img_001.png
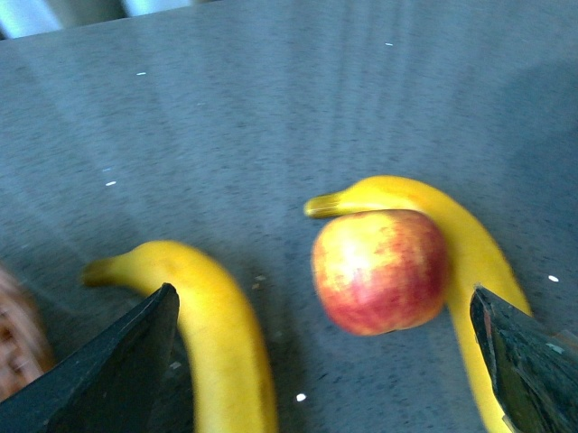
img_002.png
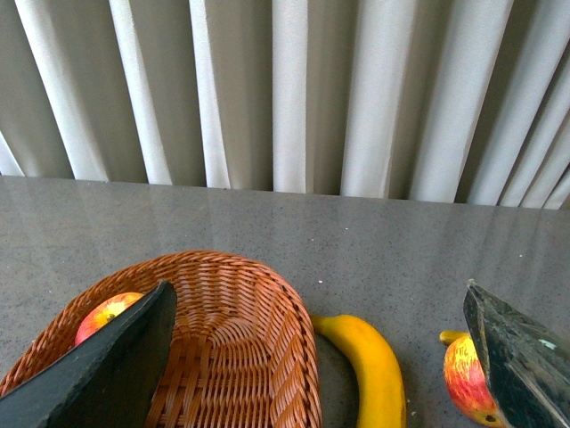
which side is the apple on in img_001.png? right
